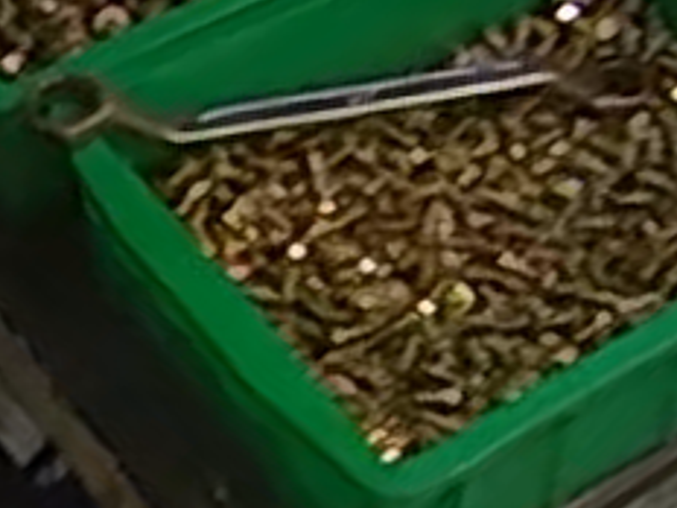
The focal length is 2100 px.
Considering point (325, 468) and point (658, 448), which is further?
point (658, 448)

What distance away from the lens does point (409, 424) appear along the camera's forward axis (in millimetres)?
632

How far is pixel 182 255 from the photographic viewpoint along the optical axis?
1.982ft

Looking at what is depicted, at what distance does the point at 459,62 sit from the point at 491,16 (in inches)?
1.82

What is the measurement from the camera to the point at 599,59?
0.72 meters

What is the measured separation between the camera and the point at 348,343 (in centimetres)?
65.0

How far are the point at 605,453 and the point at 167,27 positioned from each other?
200mm

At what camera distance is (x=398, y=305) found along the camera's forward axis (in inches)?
26.21

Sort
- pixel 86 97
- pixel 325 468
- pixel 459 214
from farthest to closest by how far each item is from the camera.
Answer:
pixel 459 214, pixel 86 97, pixel 325 468

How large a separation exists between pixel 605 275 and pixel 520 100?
0.07 m

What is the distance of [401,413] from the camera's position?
63.4 centimetres

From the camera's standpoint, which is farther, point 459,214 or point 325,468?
point 459,214

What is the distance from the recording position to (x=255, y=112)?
0.67 meters

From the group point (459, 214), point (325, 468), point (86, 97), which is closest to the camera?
point (325, 468)

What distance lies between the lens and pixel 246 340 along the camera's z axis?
22.75 inches

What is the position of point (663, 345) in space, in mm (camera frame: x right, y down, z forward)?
(90, 26, 591)

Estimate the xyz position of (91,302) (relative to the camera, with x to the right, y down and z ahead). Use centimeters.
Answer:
(-7.9, 1.5, 67.1)

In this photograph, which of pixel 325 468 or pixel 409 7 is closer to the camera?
pixel 325 468

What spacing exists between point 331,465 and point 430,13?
211 millimetres

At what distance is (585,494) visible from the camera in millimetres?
645

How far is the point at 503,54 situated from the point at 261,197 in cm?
10.2

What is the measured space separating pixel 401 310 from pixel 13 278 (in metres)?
0.13

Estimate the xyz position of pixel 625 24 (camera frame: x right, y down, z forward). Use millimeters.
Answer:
(99, -79, 739)
